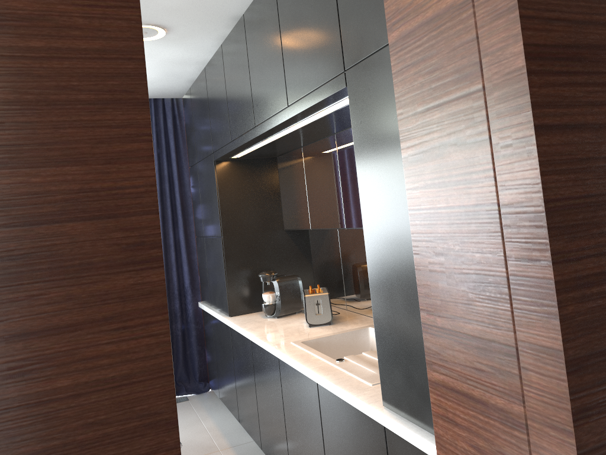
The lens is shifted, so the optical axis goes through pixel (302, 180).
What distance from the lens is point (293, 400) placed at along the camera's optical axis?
8.49 ft

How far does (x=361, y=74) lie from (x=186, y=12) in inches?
55.5

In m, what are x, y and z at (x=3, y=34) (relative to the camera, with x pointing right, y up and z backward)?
(-0.35, 0.17, -0.62)

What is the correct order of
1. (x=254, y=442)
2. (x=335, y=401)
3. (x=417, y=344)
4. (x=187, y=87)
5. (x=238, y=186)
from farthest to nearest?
(x=187, y=87) → (x=238, y=186) → (x=254, y=442) → (x=335, y=401) → (x=417, y=344)

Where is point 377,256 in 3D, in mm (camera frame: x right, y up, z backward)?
(246, -250, -1734)

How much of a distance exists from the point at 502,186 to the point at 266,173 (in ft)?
9.62

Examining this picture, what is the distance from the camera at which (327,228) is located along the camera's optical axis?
10.5 ft

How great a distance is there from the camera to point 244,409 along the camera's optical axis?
3.46 meters

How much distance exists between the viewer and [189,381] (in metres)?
4.51

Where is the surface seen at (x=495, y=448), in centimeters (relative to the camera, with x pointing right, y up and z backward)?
(40, -55, -108)

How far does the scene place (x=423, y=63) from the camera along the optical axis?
120cm

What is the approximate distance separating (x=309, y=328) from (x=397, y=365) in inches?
56.8

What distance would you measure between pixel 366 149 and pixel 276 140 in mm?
1343

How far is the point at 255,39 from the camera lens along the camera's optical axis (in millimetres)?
2698

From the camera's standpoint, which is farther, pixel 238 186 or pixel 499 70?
pixel 238 186

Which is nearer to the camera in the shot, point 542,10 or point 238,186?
point 542,10

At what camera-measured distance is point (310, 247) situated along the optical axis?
12.9 ft

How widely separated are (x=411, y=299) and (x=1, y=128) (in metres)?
1.25

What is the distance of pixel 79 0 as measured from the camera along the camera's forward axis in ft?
2.14

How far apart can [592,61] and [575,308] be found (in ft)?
1.52

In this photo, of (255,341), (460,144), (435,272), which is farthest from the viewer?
(255,341)

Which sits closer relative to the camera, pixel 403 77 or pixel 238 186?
pixel 403 77

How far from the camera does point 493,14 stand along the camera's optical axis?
994 millimetres
